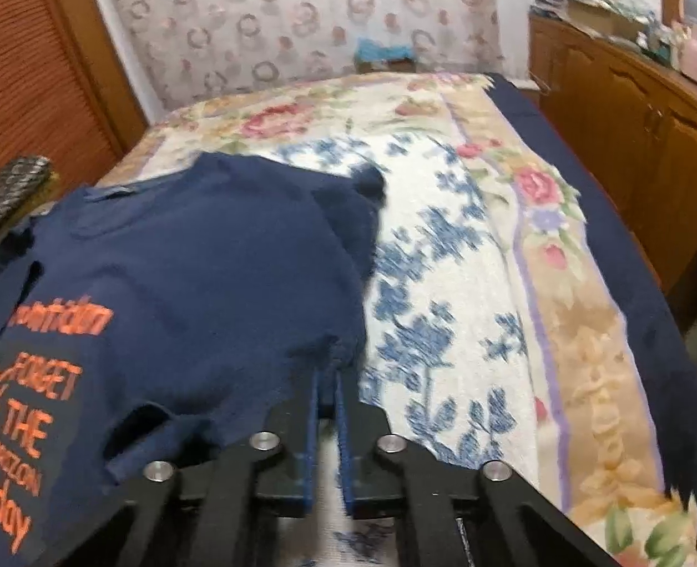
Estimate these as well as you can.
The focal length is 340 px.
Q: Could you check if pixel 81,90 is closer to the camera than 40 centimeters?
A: nope
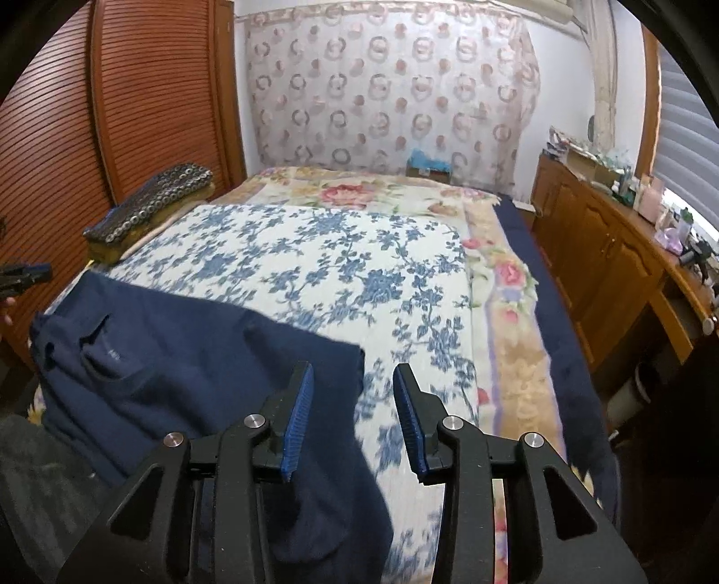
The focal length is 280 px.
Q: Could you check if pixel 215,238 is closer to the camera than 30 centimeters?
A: nope
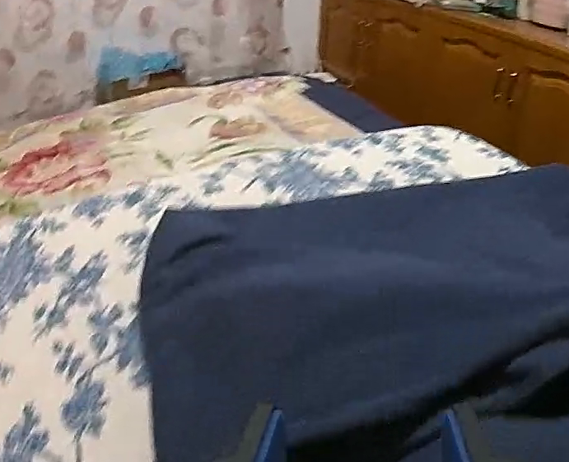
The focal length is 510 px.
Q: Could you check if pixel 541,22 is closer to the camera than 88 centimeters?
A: nope
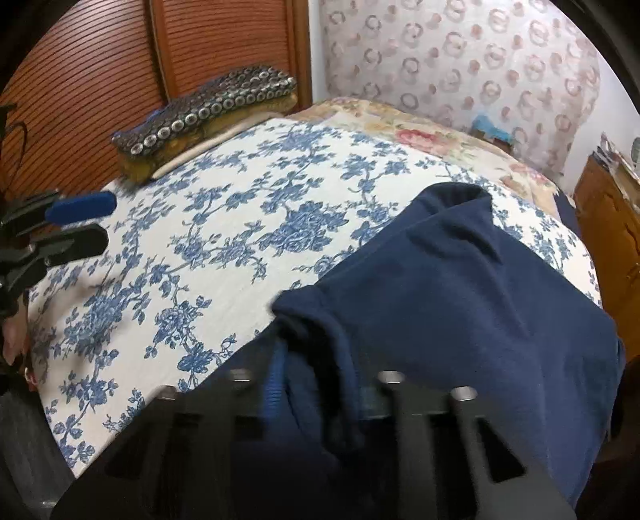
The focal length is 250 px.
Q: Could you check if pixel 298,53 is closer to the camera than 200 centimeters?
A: yep
